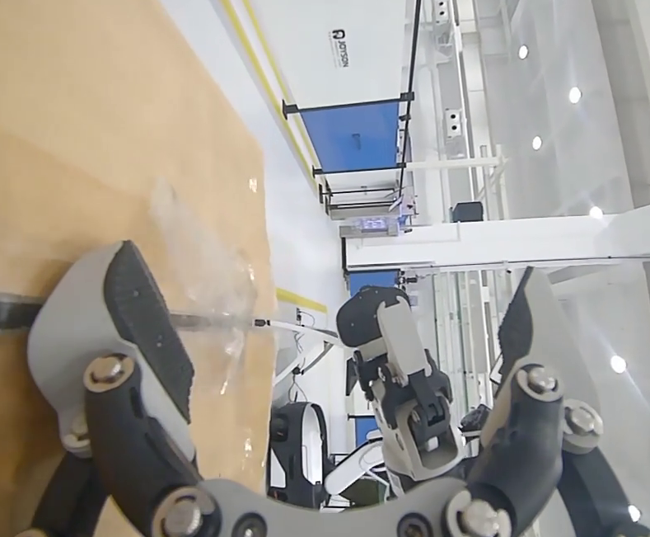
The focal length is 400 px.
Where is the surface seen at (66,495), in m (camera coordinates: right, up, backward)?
(-0.052, -0.045, -0.078)

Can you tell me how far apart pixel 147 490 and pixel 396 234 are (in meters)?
6.02

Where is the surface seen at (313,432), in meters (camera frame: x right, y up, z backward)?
(-0.075, -1.117, -2.700)

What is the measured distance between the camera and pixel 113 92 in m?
0.12

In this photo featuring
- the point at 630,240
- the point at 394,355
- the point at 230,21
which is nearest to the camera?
the point at 394,355

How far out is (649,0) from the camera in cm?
459.3

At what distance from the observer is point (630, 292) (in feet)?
17.78

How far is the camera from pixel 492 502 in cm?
6.4

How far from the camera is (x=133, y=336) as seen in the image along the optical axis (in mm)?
87

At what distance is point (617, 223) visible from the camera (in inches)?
200.03

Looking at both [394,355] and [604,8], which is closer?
[394,355]

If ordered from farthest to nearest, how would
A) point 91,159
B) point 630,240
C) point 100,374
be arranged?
1. point 630,240
2. point 91,159
3. point 100,374

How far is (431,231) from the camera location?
5.84 meters

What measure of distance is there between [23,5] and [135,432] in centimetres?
10.1

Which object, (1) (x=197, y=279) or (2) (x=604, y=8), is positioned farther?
(2) (x=604, y=8)

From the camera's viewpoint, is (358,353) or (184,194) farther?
(358,353)

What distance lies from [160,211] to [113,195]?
0.03 meters

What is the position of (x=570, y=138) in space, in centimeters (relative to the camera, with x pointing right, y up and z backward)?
(348.4, 183.6, -537.3)

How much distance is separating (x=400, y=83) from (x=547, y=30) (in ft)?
13.88

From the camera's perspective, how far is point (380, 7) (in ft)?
7.53

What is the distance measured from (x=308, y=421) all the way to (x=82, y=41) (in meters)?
2.78

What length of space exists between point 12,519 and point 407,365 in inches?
8.29

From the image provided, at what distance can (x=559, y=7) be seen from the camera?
5.33 metres
